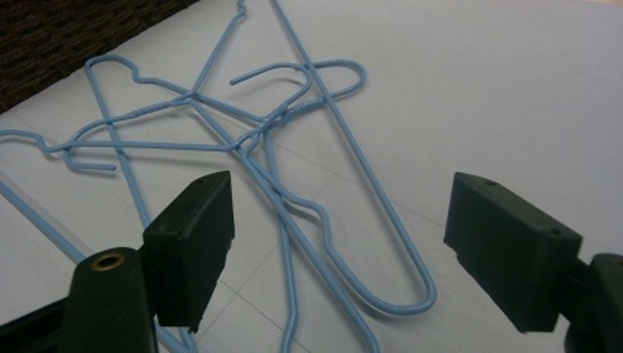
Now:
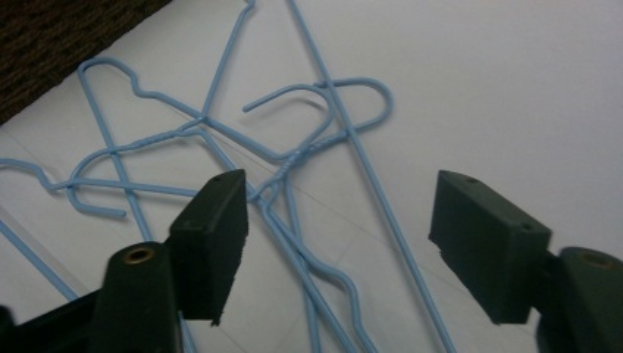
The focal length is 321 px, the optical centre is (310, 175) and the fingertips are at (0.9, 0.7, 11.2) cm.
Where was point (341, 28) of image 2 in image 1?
[321, 26]
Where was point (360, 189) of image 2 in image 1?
[336, 142]
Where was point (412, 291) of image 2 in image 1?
[384, 223]
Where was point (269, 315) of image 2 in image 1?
[245, 246]
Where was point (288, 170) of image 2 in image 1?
[268, 126]
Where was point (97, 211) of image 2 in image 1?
[89, 168]
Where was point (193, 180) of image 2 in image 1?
[181, 140]
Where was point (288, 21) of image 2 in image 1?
[275, 23]
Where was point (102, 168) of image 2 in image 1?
[97, 136]
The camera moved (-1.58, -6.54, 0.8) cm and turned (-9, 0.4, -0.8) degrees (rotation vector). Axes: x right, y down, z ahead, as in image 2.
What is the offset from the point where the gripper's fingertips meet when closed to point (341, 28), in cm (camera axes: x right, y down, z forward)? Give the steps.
Same point in image 1: (321, 26)
Lens distortion: small
Corrected for the turn = (321, 26) rotated by (9, -0.4, 0.8) degrees = (322, -40)
Disparity in y = -40 − 28 = -68 px
Pixels from centre = -40 − 175 = -215 px
Depth = (focal length × move down − pixels from centre × move ahead) ÷ disparity = (321 × (-6.54) − (-215) × 0.8) ÷ (-68) = (-2099.34 − (-172)) ÷ (-68) = -1927.34 ÷ (-68) = 28.3 cm
Right of the camera = (x − centre x) × depth ÷ focal length = (341 − 310) × 28.3 ÷ 321 = 2.7 cm
Down from the camera = (y − centre y) × depth ÷ focal length = (28 − 175) × 28.3 ÷ 321 = -13.0 cm
Offset = (right, down, depth) − fingertips = (2.7, -13.0, 28.3) − (0.9, 0.7, 11.2) = (1.8, -13.7, 17.1) cm
Is that point where the fingertips would close? no
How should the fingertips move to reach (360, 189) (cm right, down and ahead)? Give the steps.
Same point in image 1: (336, 142)
Lens distortion: small
Corrected for the turn = (336, 142) rotated by (9, -0.4, 0.8) degrees = (335, 90)
Disparity in y = 90 − 189 = -99 px
Pixels from centre = 90 − 175 = -85 px
Depth = (focal length × move down − pixels from centre × move ahead) ÷ disparity = (321 × (-6.54) − (-85) × 0.8) ÷ (-99) = (-2099.34 − (-68)) ÷ (-99) = -2031.34 ÷ (-99) = 20.5 cm
Right of the camera = (x − centre x) × depth ÷ focal length = (360 − 310) × 20.5 ÷ 321 = 3.2 cm
Down from the camera = (y − centre y) × depth ÷ focal length = (189 − 175) × 20.5 ÷ 321 = 0.9 cm
Offset = (right, down, depth) − fingertips = (3.2, 0.9, 20.5) − (0.9, 0.7, 11.2) = (2.3, 0.2, 9.3) cm
Is that point where the fingertips would close? no
